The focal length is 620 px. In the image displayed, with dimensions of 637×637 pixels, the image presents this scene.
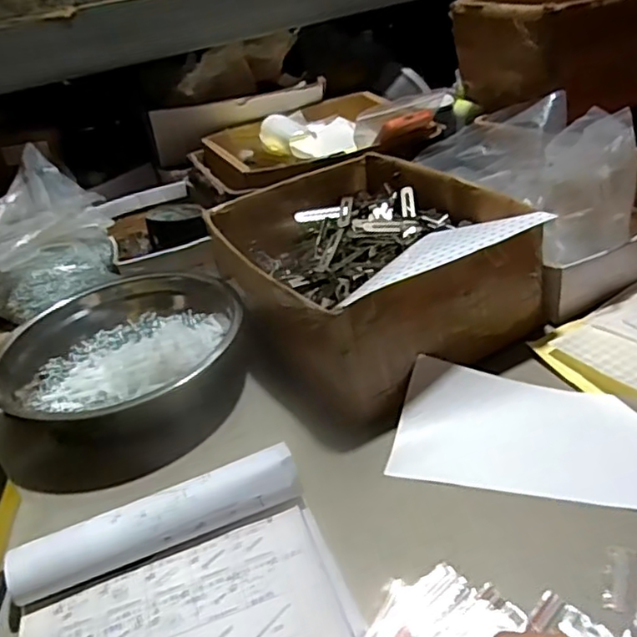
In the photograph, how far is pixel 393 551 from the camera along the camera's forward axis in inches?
17.55

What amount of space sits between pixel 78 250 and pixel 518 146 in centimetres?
57.1

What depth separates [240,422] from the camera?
606 mm

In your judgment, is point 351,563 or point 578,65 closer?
point 351,563

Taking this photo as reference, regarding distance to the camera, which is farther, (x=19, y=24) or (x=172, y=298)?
(x=19, y=24)

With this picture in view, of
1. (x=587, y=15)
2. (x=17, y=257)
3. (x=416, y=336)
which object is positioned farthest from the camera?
(x=17, y=257)

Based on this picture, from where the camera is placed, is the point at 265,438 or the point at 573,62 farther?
the point at 573,62

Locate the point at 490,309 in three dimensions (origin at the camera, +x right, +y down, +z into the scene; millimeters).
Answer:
(168, -9, 601)

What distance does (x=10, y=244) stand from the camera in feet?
2.662

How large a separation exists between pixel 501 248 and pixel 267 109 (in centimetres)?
54.2

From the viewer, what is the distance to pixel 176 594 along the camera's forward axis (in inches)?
17.25

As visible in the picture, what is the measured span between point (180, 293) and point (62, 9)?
416 mm

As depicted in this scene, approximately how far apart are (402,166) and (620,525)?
0.475 m

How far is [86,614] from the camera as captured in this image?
1.421 ft

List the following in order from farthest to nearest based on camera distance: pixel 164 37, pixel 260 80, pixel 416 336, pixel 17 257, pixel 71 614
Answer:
pixel 260 80, pixel 164 37, pixel 17 257, pixel 416 336, pixel 71 614

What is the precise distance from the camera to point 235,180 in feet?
2.705

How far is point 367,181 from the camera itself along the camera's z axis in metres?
0.814

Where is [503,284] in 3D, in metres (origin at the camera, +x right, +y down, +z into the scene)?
(0.179, -0.033, 0.599)

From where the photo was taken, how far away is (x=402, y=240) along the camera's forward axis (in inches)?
27.02

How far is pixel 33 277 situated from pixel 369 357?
473 millimetres

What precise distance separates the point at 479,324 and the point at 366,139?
357 millimetres

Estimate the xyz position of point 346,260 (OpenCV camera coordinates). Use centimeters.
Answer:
(3.2, -6.6, 72.3)

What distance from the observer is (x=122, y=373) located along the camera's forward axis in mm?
625
